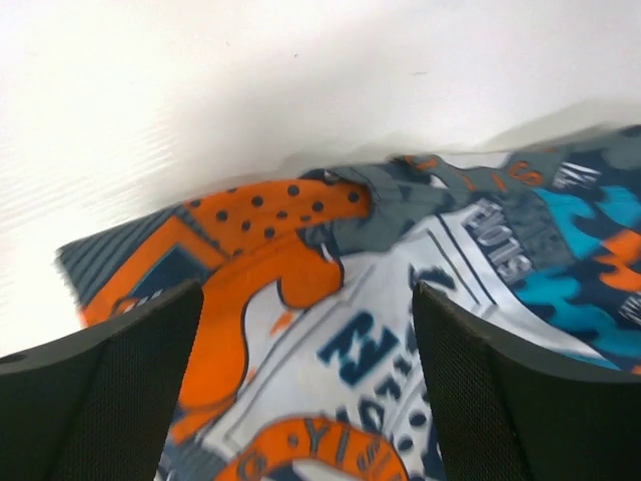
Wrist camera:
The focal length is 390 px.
In terms of depth, which comes first from the camera: the surface at (68, 376) or the surface at (449, 373)? Format: JSON
=> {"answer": "surface at (68, 376)"}
How distant is the surface at (68, 376) from the surface at (426, 423)? Give it in centimeters. Format: JSON
=> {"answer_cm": 21.9}
Next, the distance between the surface at (351, 22) and the surface at (449, 373). Give it in centimeters. Format: JSON
=> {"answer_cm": 20.9}
What's the distance from my viewpoint to the surface at (426, 423)? Give it in centimeters. Format: JSON
=> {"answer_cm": 24.0}
I'd like to know the distance between the surface at (182, 323) and the surface at (336, 209). Give it in centimeters. Format: JSON
=> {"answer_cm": 11.8}
